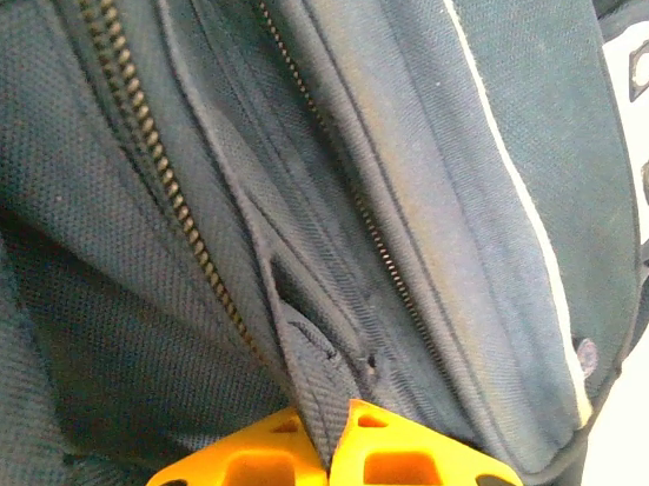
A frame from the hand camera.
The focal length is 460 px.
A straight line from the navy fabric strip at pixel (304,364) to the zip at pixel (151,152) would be 1.6 inches long.
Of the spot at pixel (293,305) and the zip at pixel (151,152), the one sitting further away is the spot at pixel (293,305).
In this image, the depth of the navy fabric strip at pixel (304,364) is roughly 2.9 inches.
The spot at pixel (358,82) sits 3.3 inches from the camera.
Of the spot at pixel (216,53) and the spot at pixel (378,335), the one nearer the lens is the spot at pixel (216,53).
